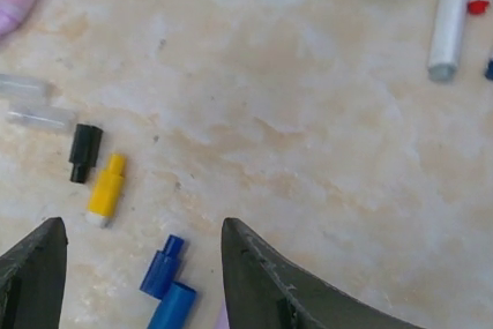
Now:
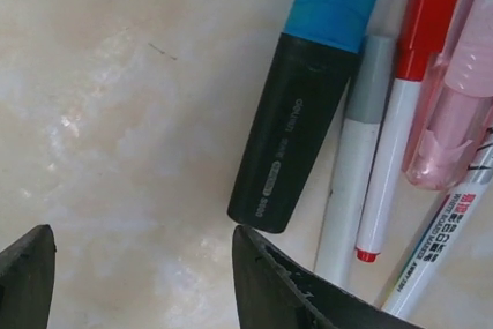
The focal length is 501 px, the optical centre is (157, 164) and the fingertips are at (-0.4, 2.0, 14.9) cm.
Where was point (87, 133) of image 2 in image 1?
out of view
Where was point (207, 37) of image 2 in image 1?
out of view
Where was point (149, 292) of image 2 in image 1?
[292, 56]
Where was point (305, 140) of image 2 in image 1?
out of view
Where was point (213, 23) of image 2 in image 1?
out of view
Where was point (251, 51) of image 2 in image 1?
out of view
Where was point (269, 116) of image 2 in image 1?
out of view
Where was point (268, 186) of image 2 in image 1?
out of view
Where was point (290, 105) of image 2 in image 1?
out of view
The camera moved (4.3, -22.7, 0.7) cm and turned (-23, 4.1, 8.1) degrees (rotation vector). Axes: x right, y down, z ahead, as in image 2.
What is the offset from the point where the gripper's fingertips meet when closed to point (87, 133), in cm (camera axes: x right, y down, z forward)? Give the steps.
In image 1: out of view, so can't triangulate
Depth by eye ≈ 20.8 cm
Right of the camera = (x - centre x) * depth / focal length = (87 - 157) * 20.8 / 501 = -2.9 cm
Down from the camera = (y - centre y) * depth / focal length = (133 - 164) * 20.8 / 501 = -1.3 cm
From the fingertips = (right, down, depth) - fingertips = (-2.9, -1.3, 20.8) - (-0.4, 2.0, 14.9) = (-2.5, -3.3, 5.9) cm
If I closed now, would that point be between the fingertips? no
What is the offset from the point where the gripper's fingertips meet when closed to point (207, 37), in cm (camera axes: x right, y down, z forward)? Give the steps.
In image 1: out of view, so can't triangulate
Depth by eye ≈ 19.0 cm
Right of the camera = (x - centre x) * depth / focal length = (207 - 157) * 19.0 / 501 = 1.9 cm
Down from the camera = (y - centre y) * depth / focal length = (37 - 164) * 19.0 / 501 = -4.8 cm
From the fingertips = (right, down, depth) - fingertips = (1.9, -4.8, 19.0) - (-0.4, 2.0, 14.9) = (2.3, -6.8, 4.1) cm
If I closed now, would that point be between the fingertips? no
